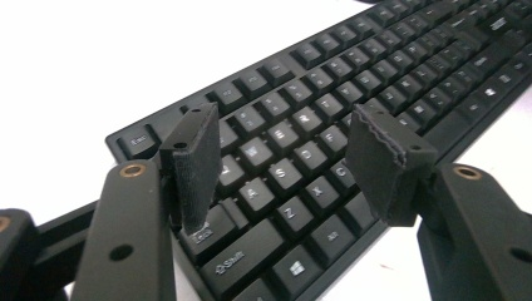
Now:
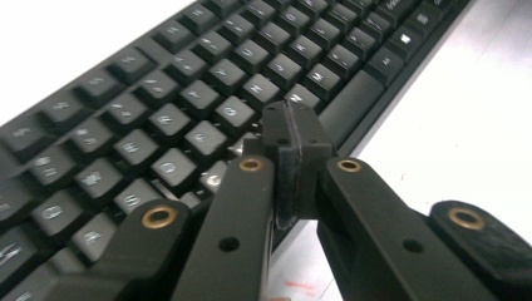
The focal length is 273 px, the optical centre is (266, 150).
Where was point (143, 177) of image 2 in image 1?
[288, 157]
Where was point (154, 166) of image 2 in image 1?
[296, 150]
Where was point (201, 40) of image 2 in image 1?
[328, 63]
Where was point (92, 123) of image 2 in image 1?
[250, 110]
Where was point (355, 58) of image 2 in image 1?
[448, 100]
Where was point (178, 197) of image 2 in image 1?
[314, 178]
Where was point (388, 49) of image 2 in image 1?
[474, 98]
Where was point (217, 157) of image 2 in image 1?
[342, 155]
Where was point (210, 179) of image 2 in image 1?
[338, 171]
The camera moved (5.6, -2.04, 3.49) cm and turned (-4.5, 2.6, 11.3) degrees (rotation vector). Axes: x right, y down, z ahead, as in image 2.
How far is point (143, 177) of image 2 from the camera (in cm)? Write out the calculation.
Match in image 1: (288, 157)
Lens distortion: small
Corrected for the turn = (288, 157) rotated by (4.5, -2.6, -11.3) degrees = (275, 132)
Disparity in x = 275 - 143 = 132 px
Pixels from centre = 275 - 266 = 9 px
Depth = (focal length * move right - pixels from centre * move ahead) / disparity = (273 * 5.6 - 9 * 3.49) / 132 = (1528.8 - 31.41) / 132 = 1497.39 / 132 = 11.3 cm
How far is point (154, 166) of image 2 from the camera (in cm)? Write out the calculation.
Match in image 1: (296, 150)
Lens distortion: small
Corrected for the turn = (296, 150) rotated by (4.5, -2.6, -11.3) degrees = (281, 124)
Disparity in x = 281 - 154 = 127 px
Pixels from centre = 281 - 266 = 15 px
Depth = (focal length * move right - pixels from centre * move ahead) / disparity = (273 * 5.6 - 15 * 3.49) / 127 = (1528.8 - 52.35) / 127 = 1476.45 / 127 = 11.6 cm
